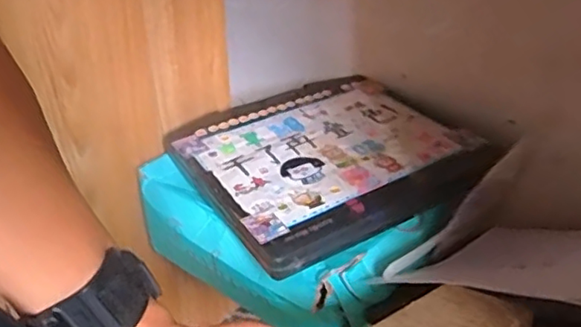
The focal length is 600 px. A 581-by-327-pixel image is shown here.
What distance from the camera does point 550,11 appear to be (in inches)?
26.82

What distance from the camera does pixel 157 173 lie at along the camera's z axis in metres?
0.66

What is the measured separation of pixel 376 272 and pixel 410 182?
0.10 m

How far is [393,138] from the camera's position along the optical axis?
64.1 cm

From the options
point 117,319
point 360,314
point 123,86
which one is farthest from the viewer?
point 123,86

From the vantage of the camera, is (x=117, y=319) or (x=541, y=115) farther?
(x=541, y=115)

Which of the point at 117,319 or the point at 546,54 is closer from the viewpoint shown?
the point at 117,319

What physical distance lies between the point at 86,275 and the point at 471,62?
0.59m

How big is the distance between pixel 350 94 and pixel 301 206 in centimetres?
23.0

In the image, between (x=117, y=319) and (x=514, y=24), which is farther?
(x=514, y=24)

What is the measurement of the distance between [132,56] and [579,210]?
1.717ft

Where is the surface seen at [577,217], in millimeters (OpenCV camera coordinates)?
(323, 59, 689)

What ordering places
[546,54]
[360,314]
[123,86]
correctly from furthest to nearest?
[546,54] → [123,86] → [360,314]

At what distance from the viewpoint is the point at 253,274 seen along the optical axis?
1.823ft

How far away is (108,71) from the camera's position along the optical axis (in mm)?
608

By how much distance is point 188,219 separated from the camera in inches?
24.21

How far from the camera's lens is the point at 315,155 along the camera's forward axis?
624mm

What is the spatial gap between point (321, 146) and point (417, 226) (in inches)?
5.37

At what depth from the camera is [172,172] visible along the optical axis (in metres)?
0.65

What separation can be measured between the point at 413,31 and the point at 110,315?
1.931 ft

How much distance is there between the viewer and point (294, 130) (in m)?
0.67

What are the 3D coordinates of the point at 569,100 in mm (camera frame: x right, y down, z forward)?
(318, -72, 689)

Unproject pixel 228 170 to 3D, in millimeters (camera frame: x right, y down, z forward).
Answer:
(-64, 6, 610)
